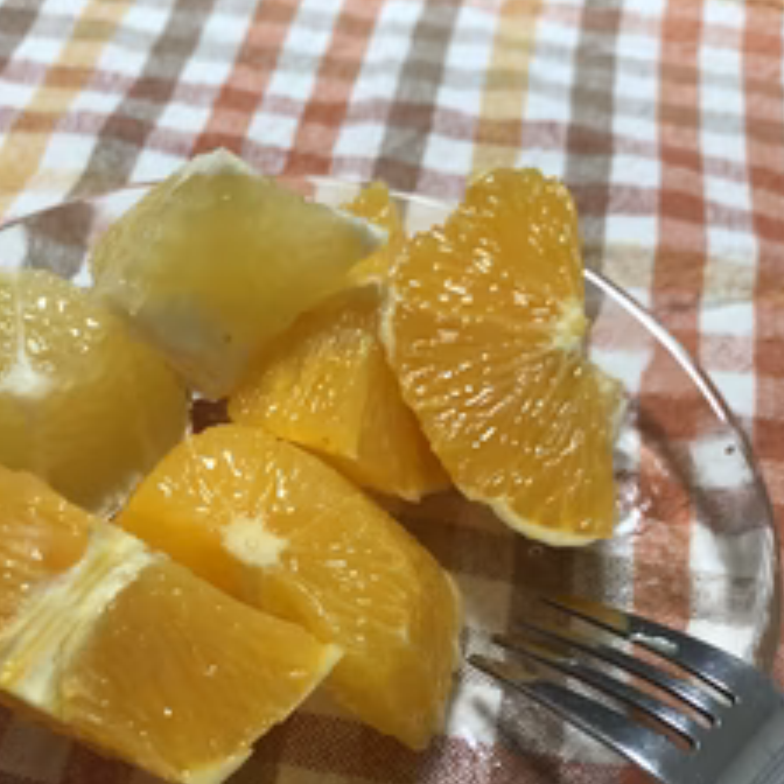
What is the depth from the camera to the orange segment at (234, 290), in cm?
20.7
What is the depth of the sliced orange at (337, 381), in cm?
20.0
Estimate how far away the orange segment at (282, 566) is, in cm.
17.3
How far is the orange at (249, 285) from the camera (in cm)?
20.7
